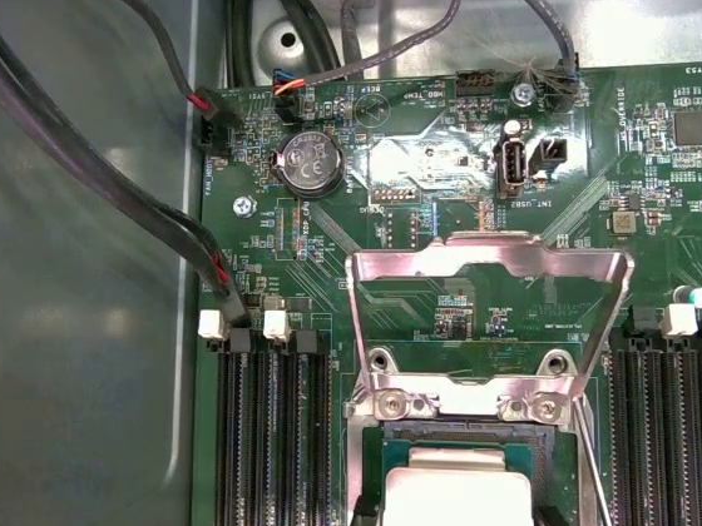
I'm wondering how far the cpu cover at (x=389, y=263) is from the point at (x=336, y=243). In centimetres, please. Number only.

5.9

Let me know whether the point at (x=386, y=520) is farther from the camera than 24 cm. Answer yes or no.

No.

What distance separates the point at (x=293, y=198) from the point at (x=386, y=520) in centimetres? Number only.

10.3

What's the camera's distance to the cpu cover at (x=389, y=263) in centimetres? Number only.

11.0

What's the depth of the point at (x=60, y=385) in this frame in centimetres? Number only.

11.4

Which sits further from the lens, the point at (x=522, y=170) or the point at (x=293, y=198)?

point at (x=293, y=198)

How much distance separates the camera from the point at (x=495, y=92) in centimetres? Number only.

16.4

